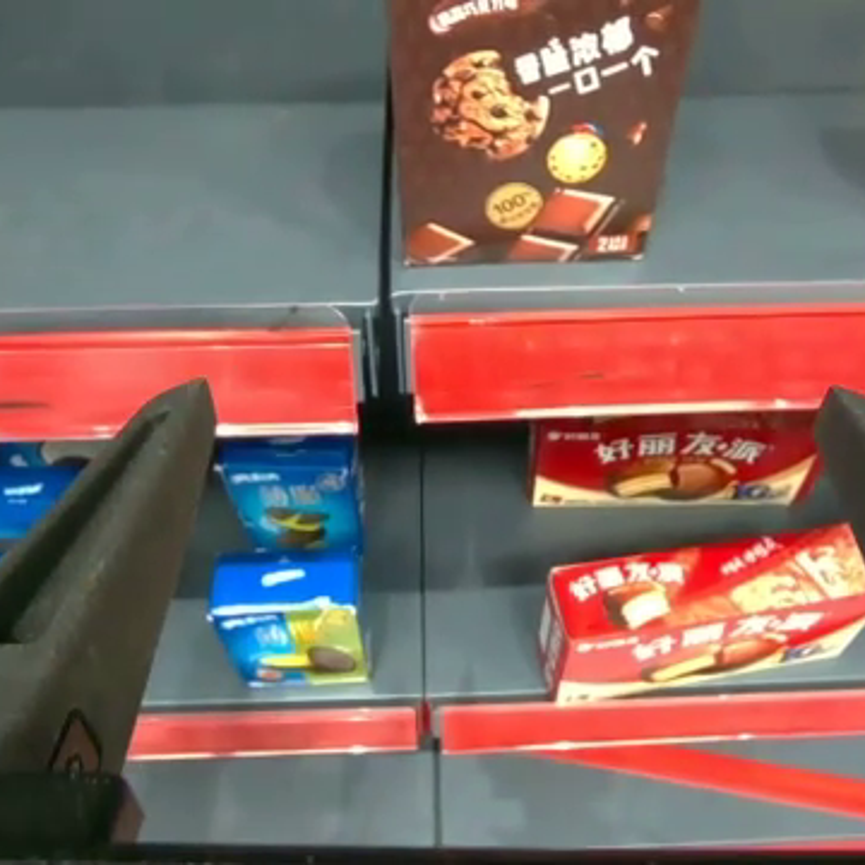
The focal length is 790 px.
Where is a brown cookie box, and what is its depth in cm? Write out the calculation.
Pixel: (527, 121)
Edge pixels: (395, 132), (671, 132)
Size in pixels = 671 - 395 = 276 px
True size ≈ 9.0 cm
Distance = focal length * true size / size in pixels = 790 * 9.0 / 276 = 25.8 cm
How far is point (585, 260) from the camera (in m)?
0.300
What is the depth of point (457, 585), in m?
0.668
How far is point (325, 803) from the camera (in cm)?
87.2
